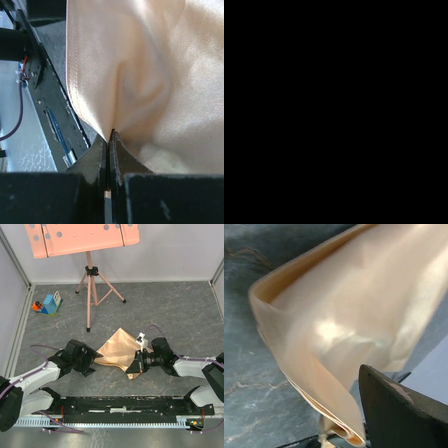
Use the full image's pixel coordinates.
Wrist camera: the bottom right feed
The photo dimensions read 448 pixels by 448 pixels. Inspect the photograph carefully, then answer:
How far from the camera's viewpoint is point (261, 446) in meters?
0.29

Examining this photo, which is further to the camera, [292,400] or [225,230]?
[292,400]

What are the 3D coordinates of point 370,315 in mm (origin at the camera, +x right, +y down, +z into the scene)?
(27, -17, 223)

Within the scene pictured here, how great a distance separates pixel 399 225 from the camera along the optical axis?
174 millimetres

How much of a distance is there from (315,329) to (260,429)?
14.5 centimetres

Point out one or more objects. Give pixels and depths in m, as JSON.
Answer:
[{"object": "folded napkin", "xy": [356, 321], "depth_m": 0.210}]

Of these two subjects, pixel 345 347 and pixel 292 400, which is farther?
pixel 292 400

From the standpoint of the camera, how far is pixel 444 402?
2.510 feet

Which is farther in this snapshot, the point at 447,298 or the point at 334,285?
the point at 447,298

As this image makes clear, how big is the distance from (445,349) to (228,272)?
0.77 meters

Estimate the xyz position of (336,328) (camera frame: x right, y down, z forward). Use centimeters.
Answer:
(0.0, -0.5, 19.6)

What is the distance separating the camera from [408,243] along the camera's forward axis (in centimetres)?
19.4

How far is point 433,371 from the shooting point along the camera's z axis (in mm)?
789

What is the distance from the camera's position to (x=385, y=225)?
16.7cm

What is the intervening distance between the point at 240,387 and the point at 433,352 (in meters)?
0.71

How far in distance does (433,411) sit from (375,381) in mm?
36

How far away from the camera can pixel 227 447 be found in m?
0.23

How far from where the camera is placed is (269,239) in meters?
0.11
